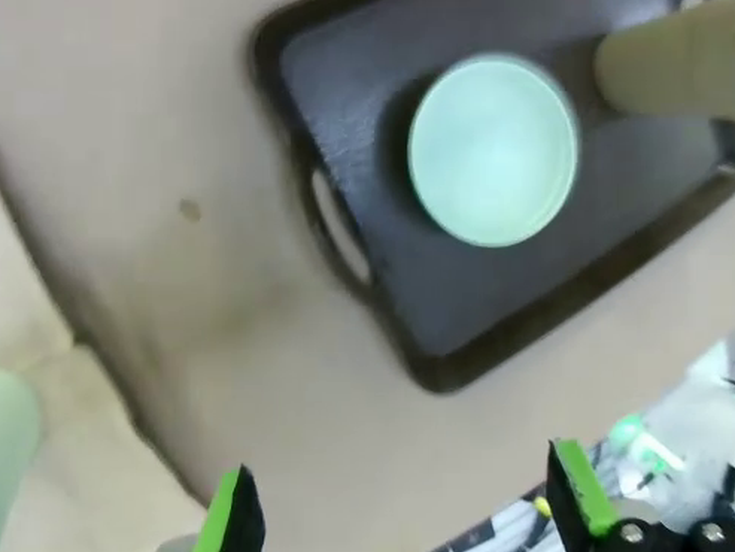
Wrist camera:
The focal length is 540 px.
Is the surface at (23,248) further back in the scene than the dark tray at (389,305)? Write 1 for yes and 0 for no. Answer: 0
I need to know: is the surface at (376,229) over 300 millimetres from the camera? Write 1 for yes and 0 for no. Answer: 1
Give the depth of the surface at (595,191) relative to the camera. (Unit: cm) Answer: ~44 centimetres
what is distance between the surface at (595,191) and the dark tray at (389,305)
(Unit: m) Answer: ~0.21 metres
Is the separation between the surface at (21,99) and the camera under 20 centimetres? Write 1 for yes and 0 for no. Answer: 0
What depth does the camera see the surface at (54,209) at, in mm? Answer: ~303 millimetres
